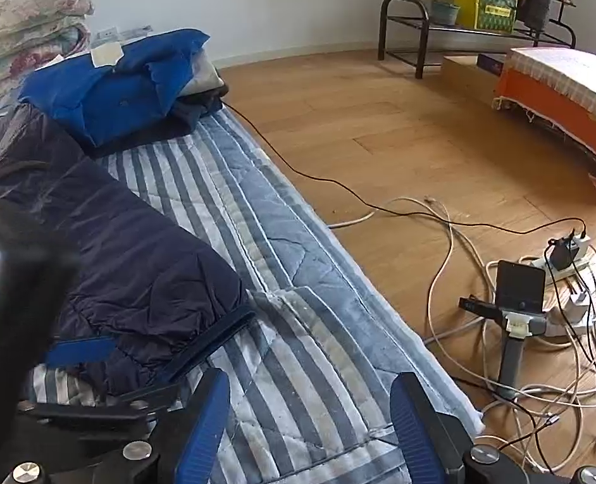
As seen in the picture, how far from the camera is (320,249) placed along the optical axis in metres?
0.356

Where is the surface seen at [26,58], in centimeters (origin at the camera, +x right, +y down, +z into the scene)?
(-85.8, -60.1, 91.7)

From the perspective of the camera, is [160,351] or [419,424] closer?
[419,424]

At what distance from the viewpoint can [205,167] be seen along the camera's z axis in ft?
1.462

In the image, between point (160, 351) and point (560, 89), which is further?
point (560, 89)

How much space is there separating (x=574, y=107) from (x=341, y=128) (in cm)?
85.2

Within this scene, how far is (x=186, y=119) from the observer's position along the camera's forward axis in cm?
50.4

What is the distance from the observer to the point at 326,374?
9.92 inches

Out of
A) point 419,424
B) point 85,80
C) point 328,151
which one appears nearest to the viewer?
point 419,424

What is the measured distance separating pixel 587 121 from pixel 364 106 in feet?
2.679

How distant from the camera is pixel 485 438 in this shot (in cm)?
48.0

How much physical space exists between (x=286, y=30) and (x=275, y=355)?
1800 mm

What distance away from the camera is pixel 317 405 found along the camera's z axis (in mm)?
233

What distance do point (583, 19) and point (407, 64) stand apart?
1.663 m

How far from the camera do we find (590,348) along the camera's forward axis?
0.573 m

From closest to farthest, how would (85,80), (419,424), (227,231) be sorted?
(419,424) → (227,231) → (85,80)

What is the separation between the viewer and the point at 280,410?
0.231 meters

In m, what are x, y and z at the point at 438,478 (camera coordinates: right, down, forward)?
(0.029, 0.049, 0.067)

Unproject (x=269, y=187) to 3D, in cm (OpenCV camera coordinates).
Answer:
(-3.2, -6.1, 43.3)

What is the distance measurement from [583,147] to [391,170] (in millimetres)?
866

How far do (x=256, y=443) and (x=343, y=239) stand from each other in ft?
2.079

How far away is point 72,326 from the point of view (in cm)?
26.3
